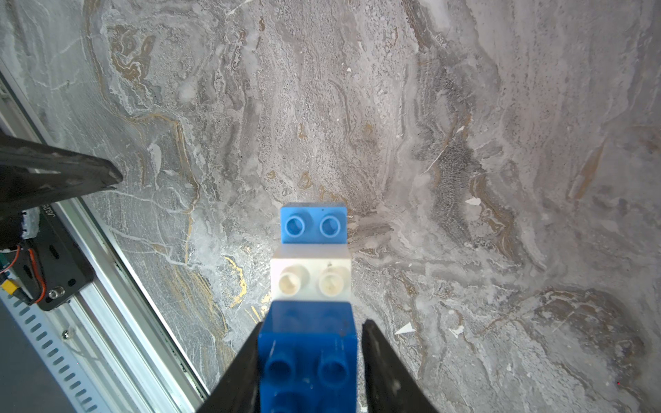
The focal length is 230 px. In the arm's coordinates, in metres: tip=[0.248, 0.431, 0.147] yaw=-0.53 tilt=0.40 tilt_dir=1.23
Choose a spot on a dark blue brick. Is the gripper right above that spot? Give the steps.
Dark blue brick: pixel (308, 357)
Spot straight below the gripper: (318, 335)
Offset right in the image ~ -0.002 m
Offset up in the image ~ 0.006 m (as if seen from straight overhead; perspective puts the point's pixel below the landing spot)
Image right, in the arm's axes = (cos(yaw), sin(yaw)) = (cos(-0.53), sin(-0.53)) = (0.863, -0.506)
Image up, in the arm's axes = (-sin(yaw), cos(yaw)) = (0.506, 0.863)
Move = offset right * image right + offset up * image up = -0.002 * (0.863, -0.506) + 0.006 * (0.506, 0.863) = (0.001, 0.006) m
Goal = tip + move = (0.248, 0.431) + (0.001, 0.006) = (0.249, 0.437) m
Length of the move = sqrt(0.001**2 + 0.006**2) = 0.006 m
Lined up (within 0.02 m)? 0.006 < 0.02, so yes
